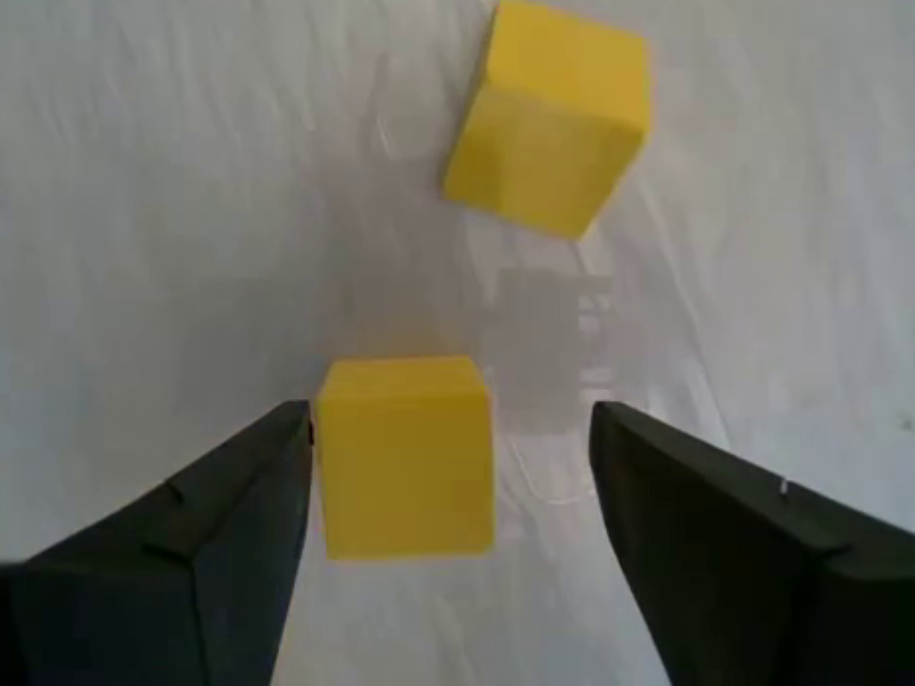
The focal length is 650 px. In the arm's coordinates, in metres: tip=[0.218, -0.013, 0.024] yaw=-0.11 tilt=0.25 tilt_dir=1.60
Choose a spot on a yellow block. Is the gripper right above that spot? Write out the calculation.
Yellow block: at (404, 455)
Where the gripper would land: (452, 439)
Offset right in the image: about -0.008 m
Offset up in the image: about -0.002 m
Image right, in the arm's axes = (cos(yaw), sin(yaw)) = (cos(-0.11), sin(-0.11)) = (0.994, -0.110)
Image up, in the arm's axes = (-sin(yaw), cos(yaw)) = (0.110, 0.994)
Move = offset right * image right + offset up * image up = -0.008 * (0.994, -0.110) + (-0.002) * (0.110, 0.994) = (-0.008, -0.001) m
Goal = tip + move = (0.218, -0.013) + (-0.008, -0.001) = (0.210, -0.014) m
Distance to move = sqrt((-0.008)^2 + (-0.001)^2) = 0.008 m
Lined up (within 0.02 m)? 0.008 < 0.02, so yes
